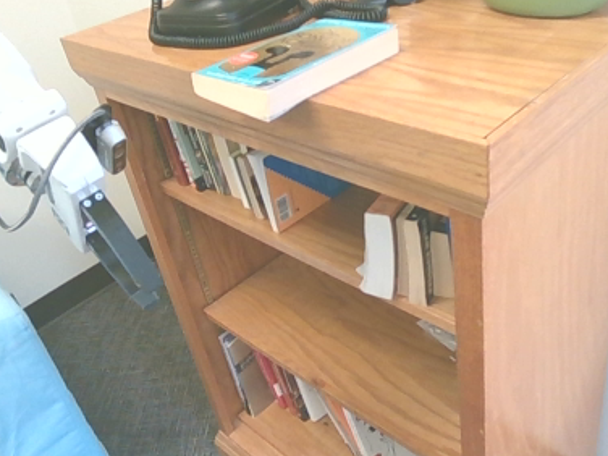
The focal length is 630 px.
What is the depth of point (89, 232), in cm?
67.6
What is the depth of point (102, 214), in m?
0.575
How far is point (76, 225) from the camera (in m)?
0.632
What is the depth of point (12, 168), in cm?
61.5
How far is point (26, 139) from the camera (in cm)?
54.7
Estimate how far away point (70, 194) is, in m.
0.565
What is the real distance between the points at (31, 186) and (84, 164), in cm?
12.1
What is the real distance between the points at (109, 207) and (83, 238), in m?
0.113
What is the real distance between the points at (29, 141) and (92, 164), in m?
0.056
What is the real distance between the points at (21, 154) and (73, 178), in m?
0.074
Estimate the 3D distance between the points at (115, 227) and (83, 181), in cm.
5.0
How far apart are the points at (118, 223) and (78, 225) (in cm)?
8.0
